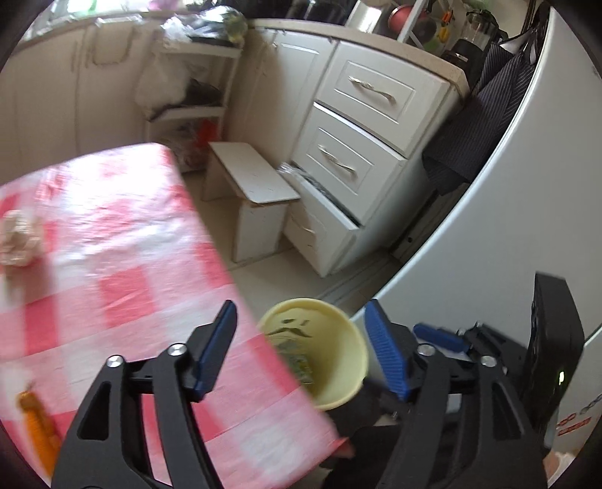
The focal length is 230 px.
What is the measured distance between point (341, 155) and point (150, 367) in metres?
0.62

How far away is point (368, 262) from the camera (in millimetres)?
1019

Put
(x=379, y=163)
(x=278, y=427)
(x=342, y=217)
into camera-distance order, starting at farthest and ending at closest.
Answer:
(x=342, y=217), (x=379, y=163), (x=278, y=427)

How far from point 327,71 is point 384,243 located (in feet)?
2.51

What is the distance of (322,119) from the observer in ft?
1.97

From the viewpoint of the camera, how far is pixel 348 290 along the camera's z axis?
862 millimetres

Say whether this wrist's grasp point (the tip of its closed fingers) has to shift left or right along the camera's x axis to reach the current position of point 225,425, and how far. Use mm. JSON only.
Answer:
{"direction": "left", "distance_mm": 53}

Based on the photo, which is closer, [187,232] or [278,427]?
[278,427]

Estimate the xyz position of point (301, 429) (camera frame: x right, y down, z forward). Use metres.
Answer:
(0.001, 0.140, 0.135)

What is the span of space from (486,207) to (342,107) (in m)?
0.45

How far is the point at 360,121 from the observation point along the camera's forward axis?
0.52m

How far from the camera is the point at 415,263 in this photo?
0.38 meters

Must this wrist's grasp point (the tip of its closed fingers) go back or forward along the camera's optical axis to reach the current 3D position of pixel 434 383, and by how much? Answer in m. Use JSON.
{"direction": "back", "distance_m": 0.076}

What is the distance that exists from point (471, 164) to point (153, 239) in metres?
0.61

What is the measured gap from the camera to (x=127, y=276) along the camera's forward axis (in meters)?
0.17

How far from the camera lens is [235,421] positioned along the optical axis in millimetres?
126

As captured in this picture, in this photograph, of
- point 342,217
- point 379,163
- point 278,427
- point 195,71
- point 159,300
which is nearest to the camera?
point 278,427

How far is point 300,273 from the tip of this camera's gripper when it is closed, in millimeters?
706

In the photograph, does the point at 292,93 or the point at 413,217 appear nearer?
the point at 292,93

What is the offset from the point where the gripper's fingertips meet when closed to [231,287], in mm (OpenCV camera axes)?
(-64, 6, 79)

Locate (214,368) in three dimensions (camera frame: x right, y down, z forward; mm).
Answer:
(-33, 48, 76)

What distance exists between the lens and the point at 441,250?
13.25 inches

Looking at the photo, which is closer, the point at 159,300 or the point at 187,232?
the point at 159,300

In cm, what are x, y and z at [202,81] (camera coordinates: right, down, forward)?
(-45.9, -76.9, 82.1)

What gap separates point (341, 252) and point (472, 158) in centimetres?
44.8

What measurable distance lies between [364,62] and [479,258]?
0.53 meters

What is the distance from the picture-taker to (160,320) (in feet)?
0.53
